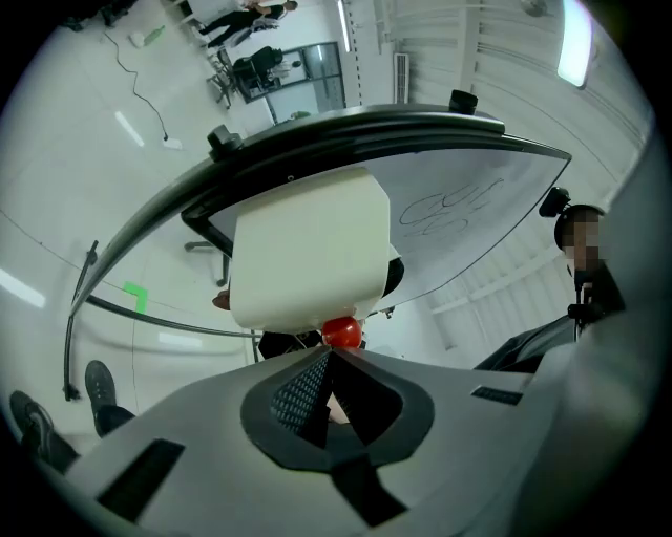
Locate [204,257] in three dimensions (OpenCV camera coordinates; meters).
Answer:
(-0.992, -0.060, 1.026)

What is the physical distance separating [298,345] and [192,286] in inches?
43.86

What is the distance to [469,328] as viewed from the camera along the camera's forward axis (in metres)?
2.141

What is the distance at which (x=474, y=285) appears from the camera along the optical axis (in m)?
1.896

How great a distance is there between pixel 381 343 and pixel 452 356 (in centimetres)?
157.1

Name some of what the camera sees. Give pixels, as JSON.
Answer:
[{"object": "red knob", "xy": [342, 330]}, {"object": "person", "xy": [588, 283]}, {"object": "cream box", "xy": [305, 253]}]

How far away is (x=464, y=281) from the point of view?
6.812ft

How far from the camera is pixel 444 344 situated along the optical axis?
2.766 meters

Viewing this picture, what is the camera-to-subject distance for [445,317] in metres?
2.850

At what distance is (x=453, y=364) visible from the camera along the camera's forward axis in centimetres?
252.0

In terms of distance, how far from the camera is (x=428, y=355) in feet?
9.005

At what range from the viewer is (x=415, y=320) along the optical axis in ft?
10.087

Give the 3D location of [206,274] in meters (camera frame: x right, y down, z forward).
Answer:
(-0.968, 0.069, 1.025)
